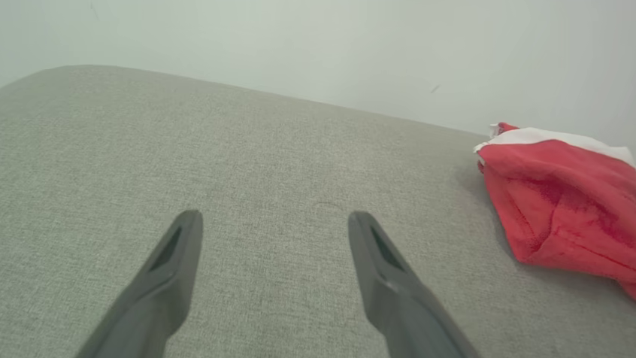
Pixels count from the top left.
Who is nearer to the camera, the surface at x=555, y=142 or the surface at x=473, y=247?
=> the surface at x=473, y=247
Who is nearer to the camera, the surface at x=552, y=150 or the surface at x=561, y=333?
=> the surface at x=561, y=333
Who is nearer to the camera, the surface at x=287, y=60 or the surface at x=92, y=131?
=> the surface at x=92, y=131
